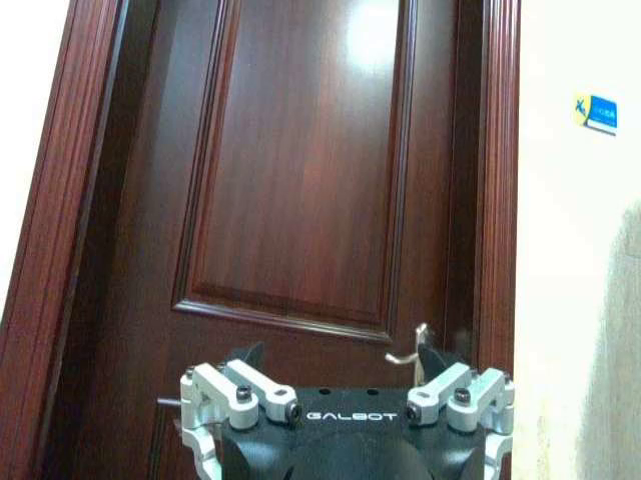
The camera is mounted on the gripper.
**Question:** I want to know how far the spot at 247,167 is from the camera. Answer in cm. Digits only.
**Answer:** 67.4

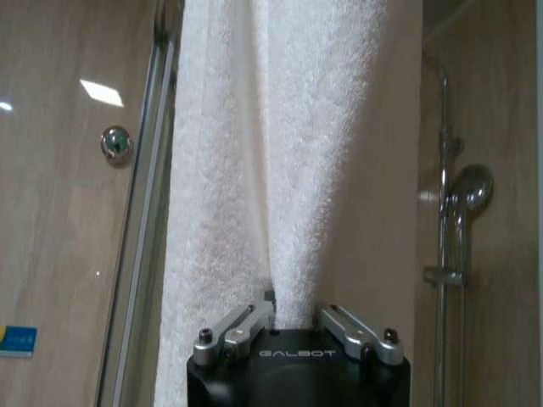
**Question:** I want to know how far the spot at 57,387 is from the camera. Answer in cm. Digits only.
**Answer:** 73.7

